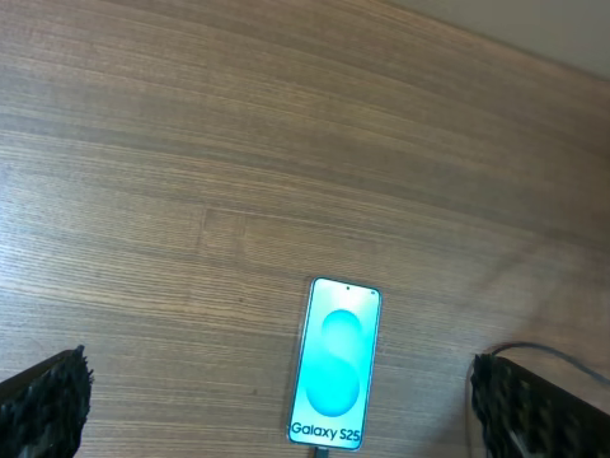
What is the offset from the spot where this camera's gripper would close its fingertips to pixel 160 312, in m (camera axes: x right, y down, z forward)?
(-0.119, 0.037, 0.251)

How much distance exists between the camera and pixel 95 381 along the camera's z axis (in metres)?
0.321

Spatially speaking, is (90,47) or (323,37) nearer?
(90,47)

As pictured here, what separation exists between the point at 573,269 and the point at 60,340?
539mm

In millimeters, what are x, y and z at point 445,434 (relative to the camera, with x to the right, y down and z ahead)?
(136, 200, 403)

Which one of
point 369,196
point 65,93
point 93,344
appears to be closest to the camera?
point 93,344

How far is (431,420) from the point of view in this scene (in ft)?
1.318

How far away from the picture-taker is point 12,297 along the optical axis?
314 millimetres

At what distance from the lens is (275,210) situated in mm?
394

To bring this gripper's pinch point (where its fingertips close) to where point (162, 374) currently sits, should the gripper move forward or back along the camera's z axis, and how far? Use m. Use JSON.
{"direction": "forward", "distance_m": 0.242}

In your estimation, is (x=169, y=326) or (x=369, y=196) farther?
(x=369, y=196)

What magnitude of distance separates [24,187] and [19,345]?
0.419 ft

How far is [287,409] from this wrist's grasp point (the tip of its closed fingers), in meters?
0.296

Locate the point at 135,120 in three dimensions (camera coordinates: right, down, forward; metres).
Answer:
(-0.155, -0.099, 0.370)

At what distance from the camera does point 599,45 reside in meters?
0.515

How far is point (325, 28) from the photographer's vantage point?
449 millimetres

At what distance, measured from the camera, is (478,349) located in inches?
17.00

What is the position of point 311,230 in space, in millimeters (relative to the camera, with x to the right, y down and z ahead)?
(6, 2, 401)

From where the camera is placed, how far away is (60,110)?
0.352 metres

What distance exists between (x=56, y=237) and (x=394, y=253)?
31.1 cm

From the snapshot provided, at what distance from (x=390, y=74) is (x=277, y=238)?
231 mm

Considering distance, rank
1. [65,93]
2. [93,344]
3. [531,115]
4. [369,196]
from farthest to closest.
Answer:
[531,115]
[369,196]
[65,93]
[93,344]

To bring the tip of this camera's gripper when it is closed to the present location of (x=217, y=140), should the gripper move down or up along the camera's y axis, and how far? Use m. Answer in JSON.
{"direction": "up", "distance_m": 0.118}

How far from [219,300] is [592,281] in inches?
17.19

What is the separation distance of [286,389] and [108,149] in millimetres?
266

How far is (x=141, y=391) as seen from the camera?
1.083 feet
